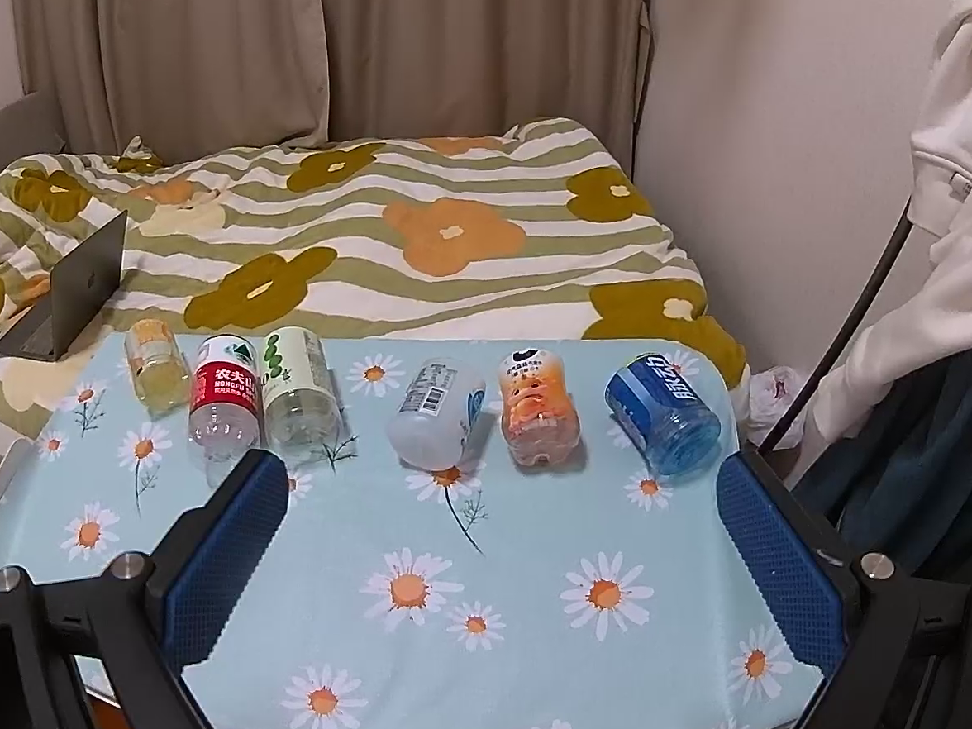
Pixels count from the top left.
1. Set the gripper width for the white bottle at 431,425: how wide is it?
That'd be about 5.5 cm.
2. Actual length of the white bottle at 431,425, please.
Somewhere around 9.0 cm.
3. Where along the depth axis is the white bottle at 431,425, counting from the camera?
Somewhere near 36.3 cm.
